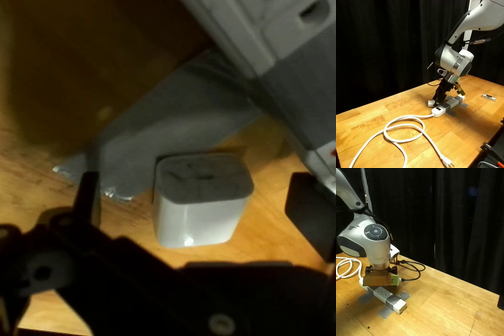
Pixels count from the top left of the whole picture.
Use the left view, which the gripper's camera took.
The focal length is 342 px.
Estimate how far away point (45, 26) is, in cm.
11.3
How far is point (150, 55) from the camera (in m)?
0.125
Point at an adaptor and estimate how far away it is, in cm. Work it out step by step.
Position in the image: (197, 214)
Edge pixels: (153, 201), (248, 198)
Apparent size = √((248 − 153)² + (201 − 198)²) = 95 px
Actual size ≈ 4.4 cm
Depth = focal length × actual size ÷ apparent size = 342 × 4.4 ÷ 95 = 15.8 cm
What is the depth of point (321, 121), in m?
0.118
